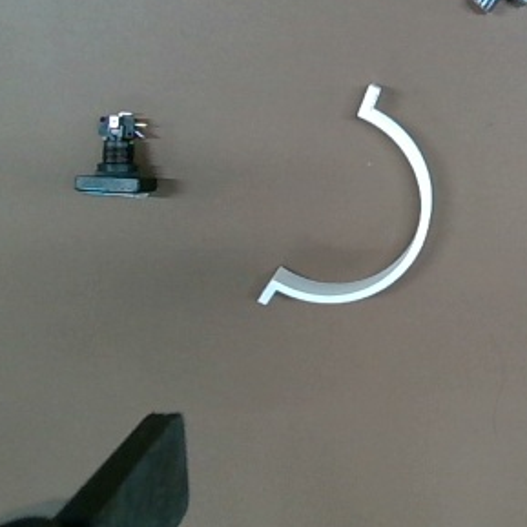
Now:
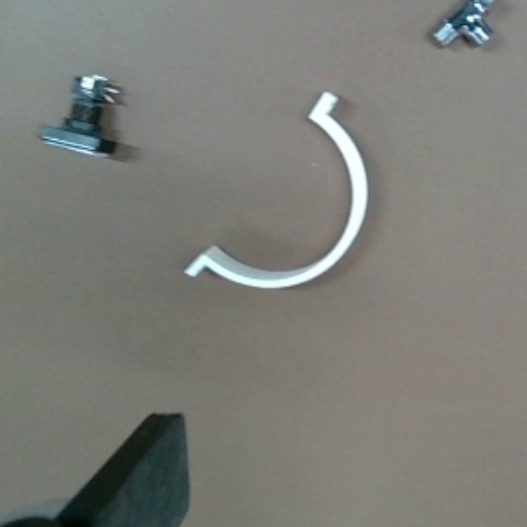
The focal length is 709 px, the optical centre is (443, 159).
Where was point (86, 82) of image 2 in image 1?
[112, 121]
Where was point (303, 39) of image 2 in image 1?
[333, 31]
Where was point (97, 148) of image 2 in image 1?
[138, 189]
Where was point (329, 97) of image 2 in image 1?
[373, 89]
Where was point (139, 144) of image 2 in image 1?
[181, 176]
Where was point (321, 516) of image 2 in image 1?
[443, 520]
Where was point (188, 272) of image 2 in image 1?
[260, 300]
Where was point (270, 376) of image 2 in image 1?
[364, 390]
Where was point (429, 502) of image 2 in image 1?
out of view
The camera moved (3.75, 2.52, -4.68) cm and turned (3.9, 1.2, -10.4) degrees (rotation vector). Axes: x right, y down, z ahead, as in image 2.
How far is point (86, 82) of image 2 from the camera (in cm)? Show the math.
In image 1: (112, 121)
Lens distortion: small
Without the rotation = (112, 121) rotated by (-3.9, -1.2, 10.4) degrees = (103, 108)
Shift in y = 108 - 82 = 26 px
Pixels from centre = 108 - 159 = -51 px
Depth = (focal length × move down - pixels from centre × move ahead) / shift = (709 × 2.52 - (-51) × (-4.68)) / 26 = (1786.68 - 238.68) / 26 = 1548 / 26 = 59.5 cm
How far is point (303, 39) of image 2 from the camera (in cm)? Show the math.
In image 1: (333, 31)
Lens distortion: small
Without the rotation = (333, 31) rotated by (-3.9, -1.2, 10.4) degrees = (340, 61)
Shift in x = 340 - 303 = 37 px
Pixels from centre = 340 - 443 = -103 px
Depth = (focal length × move right - pixels from centre × move ahead) / shift = (709 × 3.75 - (-103) × (-4.68)) / 37 = (2658.75 - 482.04) / 37 = 2176.71 / 37 = 58.8 cm
